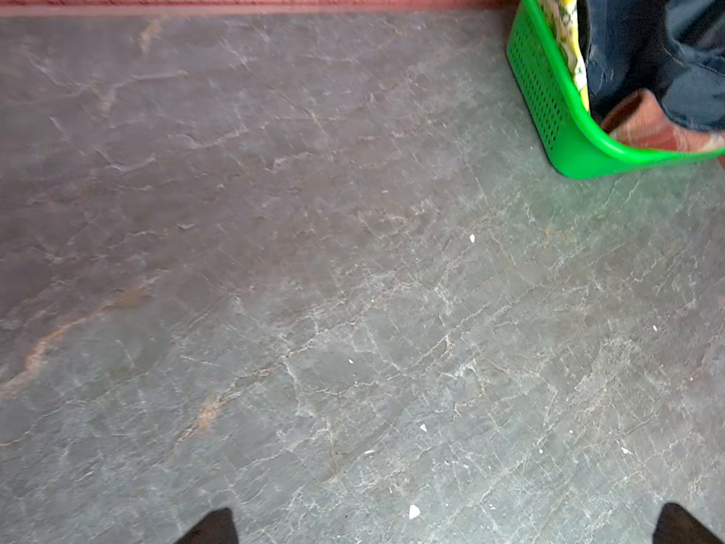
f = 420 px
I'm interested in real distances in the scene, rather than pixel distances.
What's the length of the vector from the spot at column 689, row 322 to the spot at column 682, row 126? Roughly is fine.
approx. 21 centimetres

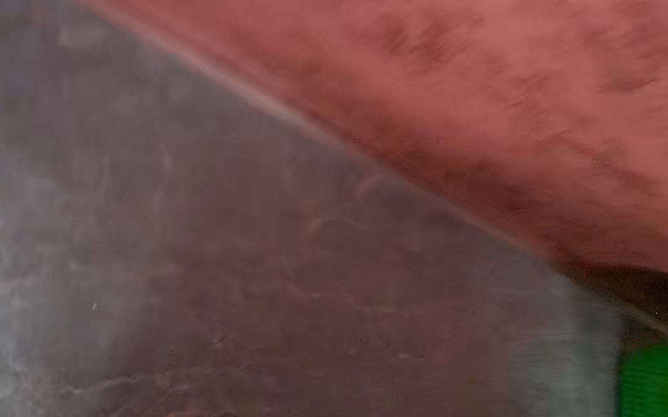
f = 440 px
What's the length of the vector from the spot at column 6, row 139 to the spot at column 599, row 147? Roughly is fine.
approx. 48 centimetres

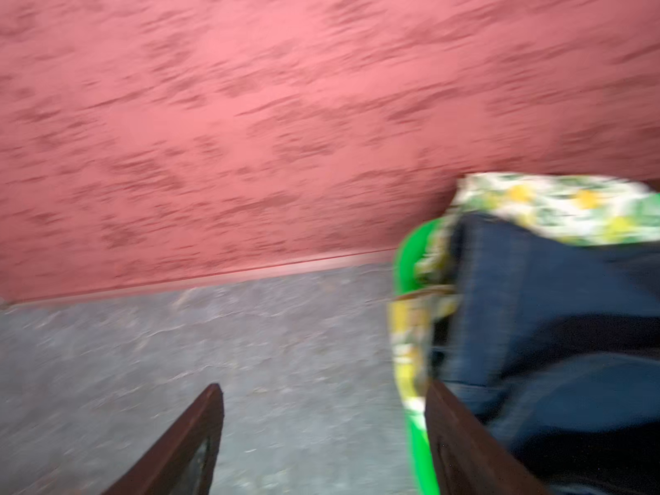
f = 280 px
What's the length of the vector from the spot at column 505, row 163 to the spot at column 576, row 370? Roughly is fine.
approx. 21 centimetres

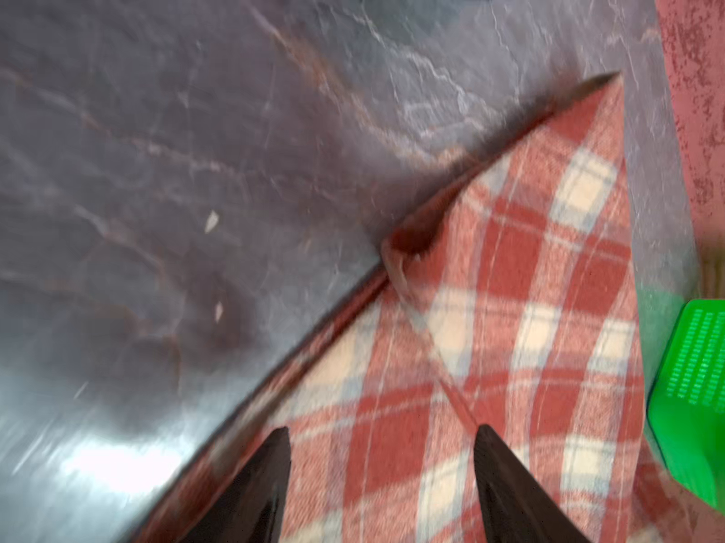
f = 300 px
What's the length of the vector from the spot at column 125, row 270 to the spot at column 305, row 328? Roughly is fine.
approx. 6 centimetres

